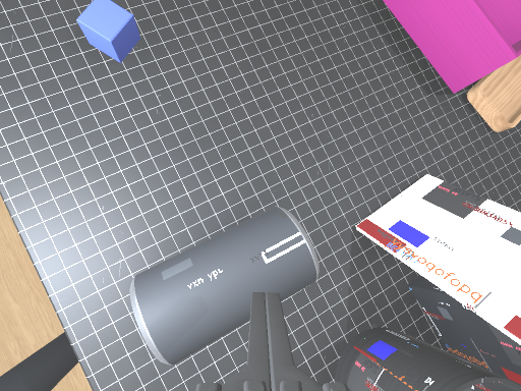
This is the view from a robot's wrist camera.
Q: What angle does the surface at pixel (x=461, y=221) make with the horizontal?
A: 50 deg
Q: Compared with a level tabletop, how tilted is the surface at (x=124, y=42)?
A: 90 deg
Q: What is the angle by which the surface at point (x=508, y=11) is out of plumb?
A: 0 deg
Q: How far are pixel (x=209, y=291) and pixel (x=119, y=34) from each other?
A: 212 mm
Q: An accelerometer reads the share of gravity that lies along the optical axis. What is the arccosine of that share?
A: 14 deg
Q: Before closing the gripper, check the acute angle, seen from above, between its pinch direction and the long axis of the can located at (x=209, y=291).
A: 28 deg
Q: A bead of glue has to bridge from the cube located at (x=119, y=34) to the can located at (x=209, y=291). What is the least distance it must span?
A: 172 mm
